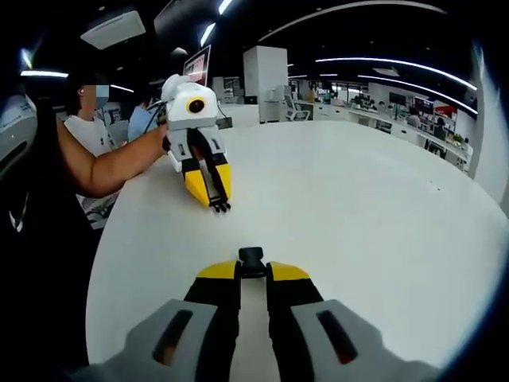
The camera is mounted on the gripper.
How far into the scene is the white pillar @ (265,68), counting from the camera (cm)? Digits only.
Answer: 386.9
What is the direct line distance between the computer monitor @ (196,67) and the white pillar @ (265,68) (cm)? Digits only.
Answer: 430.6
